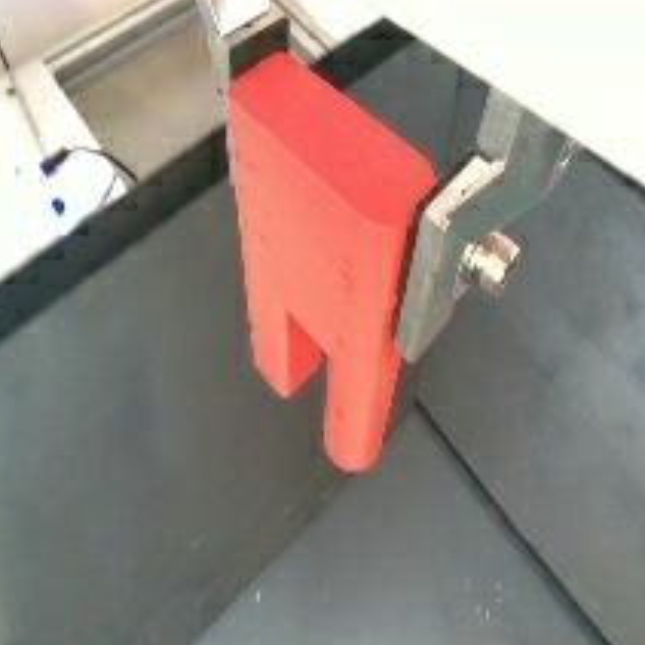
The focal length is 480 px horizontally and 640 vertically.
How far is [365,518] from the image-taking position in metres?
0.398

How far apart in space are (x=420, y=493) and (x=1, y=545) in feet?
1.007

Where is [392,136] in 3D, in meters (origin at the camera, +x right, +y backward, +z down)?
(0.019, -0.128, -0.037)

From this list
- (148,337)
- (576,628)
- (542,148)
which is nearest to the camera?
(542,148)

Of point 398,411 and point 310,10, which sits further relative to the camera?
point 310,10

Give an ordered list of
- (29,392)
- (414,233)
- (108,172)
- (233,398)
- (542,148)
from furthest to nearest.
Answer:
(108,172) → (233,398) → (29,392) → (414,233) → (542,148)

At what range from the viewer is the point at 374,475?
1.356ft

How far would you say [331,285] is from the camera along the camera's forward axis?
0.136 m

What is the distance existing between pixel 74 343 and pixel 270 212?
195mm

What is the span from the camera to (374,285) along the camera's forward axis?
12.4 centimetres

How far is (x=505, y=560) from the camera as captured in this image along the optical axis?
39.0 cm

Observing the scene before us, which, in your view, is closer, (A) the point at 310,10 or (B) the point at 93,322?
(B) the point at 93,322

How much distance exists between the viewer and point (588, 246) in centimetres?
36.3

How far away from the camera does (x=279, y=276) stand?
0.156 meters

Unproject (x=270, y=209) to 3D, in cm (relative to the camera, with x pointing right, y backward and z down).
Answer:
(-1.6, -14.4, -2.5)

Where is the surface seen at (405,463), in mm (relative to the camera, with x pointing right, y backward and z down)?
(72, -420, 92)

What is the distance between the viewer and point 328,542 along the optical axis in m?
0.388

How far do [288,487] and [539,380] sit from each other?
0.207 meters

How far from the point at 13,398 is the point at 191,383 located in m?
0.105

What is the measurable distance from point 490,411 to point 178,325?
25.5 centimetres

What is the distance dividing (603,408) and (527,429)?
0.178ft

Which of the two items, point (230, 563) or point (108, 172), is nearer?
point (230, 563)

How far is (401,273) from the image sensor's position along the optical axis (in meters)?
0.124
